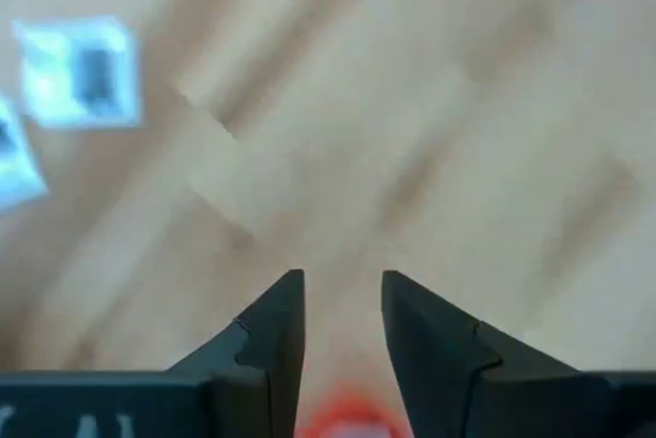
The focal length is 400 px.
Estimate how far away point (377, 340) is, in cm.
22.9
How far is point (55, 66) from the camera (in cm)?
21.6
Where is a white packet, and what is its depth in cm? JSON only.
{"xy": [82, 85], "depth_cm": 21.7}
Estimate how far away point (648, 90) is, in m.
0.24
